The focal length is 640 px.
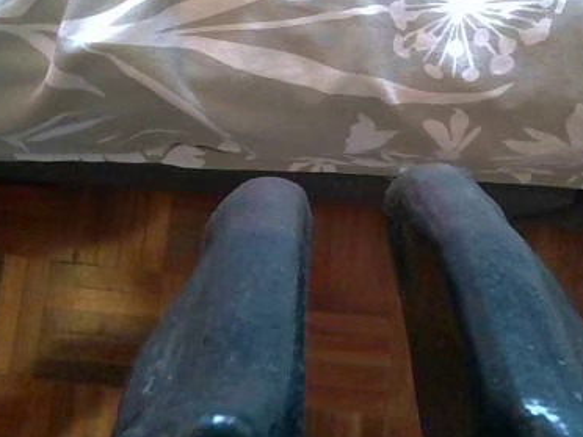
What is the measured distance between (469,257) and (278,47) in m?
0.26

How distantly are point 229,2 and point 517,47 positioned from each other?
5.68 inches

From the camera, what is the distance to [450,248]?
0.07 metres

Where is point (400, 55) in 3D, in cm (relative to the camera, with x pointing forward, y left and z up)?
(30.5, -5.4, 8.2)

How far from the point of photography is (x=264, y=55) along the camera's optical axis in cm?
31.1

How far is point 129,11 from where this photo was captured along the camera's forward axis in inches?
11.73

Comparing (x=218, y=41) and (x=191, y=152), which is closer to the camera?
(x=218, y=41)

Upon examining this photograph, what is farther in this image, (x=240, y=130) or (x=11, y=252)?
(x=11, y=252)

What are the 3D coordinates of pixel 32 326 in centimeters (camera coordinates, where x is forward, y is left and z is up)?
(72.5, 28.8, -11.8)

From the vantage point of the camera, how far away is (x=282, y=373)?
0.194 ft

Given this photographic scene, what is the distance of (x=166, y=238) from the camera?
720 mm

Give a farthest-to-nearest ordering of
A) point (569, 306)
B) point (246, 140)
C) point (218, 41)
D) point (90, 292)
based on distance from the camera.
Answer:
point (90, 292), point (246, 140), point (218, 41), point (569, 306)

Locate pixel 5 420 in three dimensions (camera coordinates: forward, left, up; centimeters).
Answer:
(72.4, 31.2, -21.8)

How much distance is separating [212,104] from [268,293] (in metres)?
0.29

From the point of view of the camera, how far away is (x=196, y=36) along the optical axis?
1.007ft

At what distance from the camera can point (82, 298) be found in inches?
28.48

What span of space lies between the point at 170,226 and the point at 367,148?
401mm

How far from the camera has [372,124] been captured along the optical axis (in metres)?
0.34

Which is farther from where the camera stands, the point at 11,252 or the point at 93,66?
the point at 11,252

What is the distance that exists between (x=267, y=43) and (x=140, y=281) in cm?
47.0

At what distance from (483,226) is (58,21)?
0.929 feet

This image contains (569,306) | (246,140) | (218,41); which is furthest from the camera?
(246,140)

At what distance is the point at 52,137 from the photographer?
392mm
